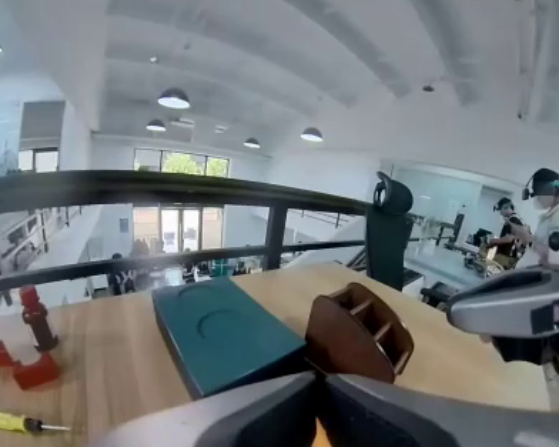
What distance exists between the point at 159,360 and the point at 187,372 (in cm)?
11.9

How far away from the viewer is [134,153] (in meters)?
5.67

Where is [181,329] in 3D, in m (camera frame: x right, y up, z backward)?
(-0.138, -0.138, -0.264)

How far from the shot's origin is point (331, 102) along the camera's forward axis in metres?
5.39

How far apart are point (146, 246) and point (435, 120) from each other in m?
7.84

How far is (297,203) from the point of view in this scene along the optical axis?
2.724ft

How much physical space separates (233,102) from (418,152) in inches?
187.25

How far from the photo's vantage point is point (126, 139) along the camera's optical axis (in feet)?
17.26

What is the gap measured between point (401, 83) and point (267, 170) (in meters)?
4.80

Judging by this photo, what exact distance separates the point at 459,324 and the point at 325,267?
26.86 inches

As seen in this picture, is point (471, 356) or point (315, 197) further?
point (315, 197)

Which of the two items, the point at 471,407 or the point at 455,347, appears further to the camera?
the point at 455,347

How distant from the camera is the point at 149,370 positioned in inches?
9.91

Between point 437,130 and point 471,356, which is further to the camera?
point 437,130

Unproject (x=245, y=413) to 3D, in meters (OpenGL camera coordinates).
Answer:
(-0.014, -0.064, -0.057)

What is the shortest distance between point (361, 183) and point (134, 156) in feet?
20.15

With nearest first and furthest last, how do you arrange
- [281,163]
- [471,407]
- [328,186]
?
[471,407] → [328,186] → [281,163]

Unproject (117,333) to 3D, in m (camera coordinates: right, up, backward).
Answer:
(-0.298, -0.179, -0.314)

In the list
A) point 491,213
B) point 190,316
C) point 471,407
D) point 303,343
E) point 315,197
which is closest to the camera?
point 471,407

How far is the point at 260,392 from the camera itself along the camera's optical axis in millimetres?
74

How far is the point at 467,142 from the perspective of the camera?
10.911ft

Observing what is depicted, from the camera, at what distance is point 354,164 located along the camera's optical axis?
5229 mm

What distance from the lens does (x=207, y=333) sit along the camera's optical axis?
264 millimetres
